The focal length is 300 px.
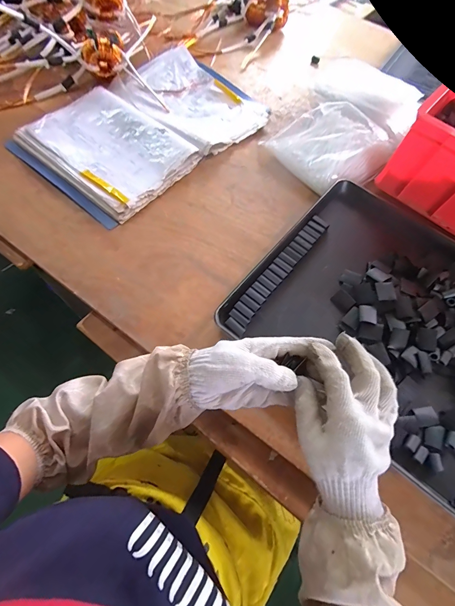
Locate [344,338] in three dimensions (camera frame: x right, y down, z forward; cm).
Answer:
(12.7, 3.8, 32.3)

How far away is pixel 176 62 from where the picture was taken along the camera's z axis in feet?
2.29

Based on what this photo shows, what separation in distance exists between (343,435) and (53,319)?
133.1 centimetres

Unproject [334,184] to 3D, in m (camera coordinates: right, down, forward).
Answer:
(0.206, -0.228, 0.573)

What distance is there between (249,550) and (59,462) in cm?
30.2

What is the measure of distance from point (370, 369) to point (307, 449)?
0.10 m

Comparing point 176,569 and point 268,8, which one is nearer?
point 176,569

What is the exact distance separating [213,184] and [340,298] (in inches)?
12.76

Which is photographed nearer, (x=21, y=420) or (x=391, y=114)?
(x=21, y=420)

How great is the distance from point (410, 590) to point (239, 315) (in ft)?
1.30

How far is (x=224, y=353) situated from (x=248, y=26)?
3.342ft

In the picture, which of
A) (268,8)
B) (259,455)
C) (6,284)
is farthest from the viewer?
(6,284)

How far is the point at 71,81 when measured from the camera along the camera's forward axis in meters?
0.67

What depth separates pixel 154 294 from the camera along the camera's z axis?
466 mm

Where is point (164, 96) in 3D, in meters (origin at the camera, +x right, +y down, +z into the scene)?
(-0.144, -0.473, 0.682)

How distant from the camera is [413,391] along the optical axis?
1.404 feet

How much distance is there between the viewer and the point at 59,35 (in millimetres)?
678

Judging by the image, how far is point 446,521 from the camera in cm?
36.6

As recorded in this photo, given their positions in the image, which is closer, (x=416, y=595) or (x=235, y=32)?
(x=416, y=595)

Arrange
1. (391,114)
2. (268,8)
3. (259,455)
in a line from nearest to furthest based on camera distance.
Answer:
(259,455), (391,114), (268,8)

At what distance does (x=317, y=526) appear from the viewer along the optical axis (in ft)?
0.91

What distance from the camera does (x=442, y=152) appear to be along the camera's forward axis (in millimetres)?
475

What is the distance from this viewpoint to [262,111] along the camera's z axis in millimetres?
686
